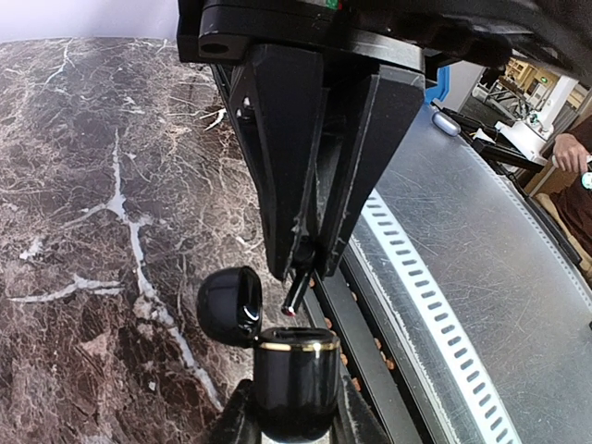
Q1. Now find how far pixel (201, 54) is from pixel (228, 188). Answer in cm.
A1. approximately 17.0 centimeters

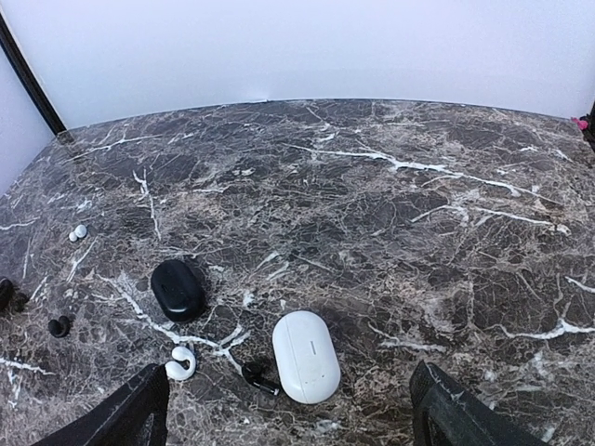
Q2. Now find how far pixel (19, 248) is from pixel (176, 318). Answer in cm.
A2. approximately 37.1 centimeters

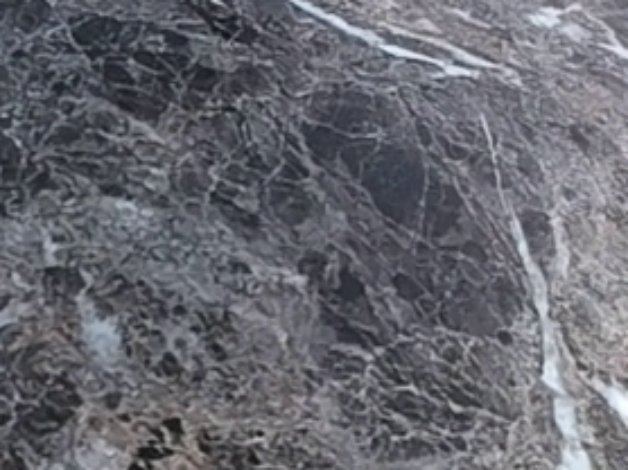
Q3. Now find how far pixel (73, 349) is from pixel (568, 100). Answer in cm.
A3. approximately 14.3 centimeters

